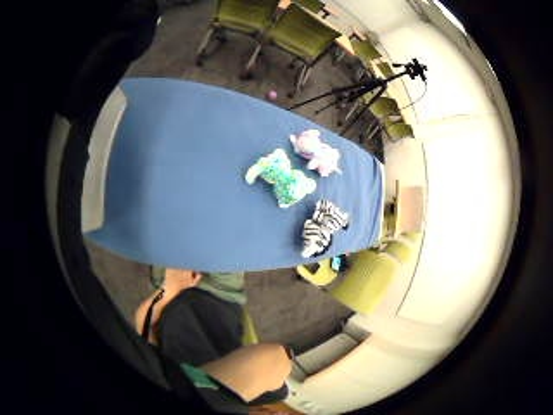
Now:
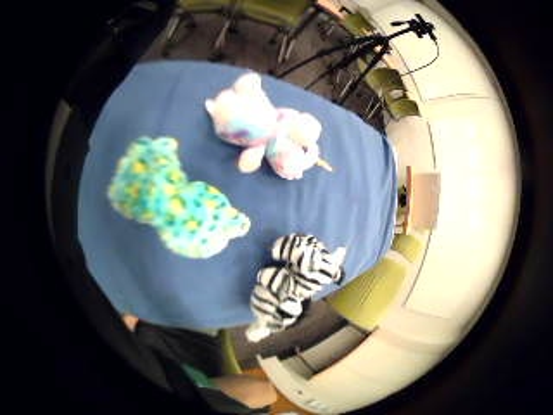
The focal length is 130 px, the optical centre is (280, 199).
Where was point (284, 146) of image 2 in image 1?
[323, 162]
